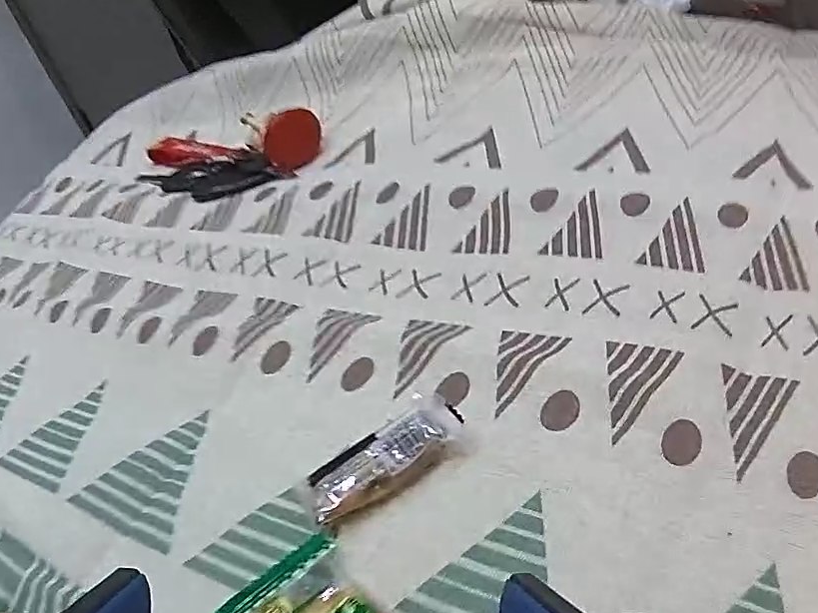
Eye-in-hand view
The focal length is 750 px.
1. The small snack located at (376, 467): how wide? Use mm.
Just about 22 millimeters.
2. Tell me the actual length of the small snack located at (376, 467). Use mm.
62 millimeters or so.
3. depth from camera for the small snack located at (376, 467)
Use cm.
Somewhere near 26.2 centimeters.
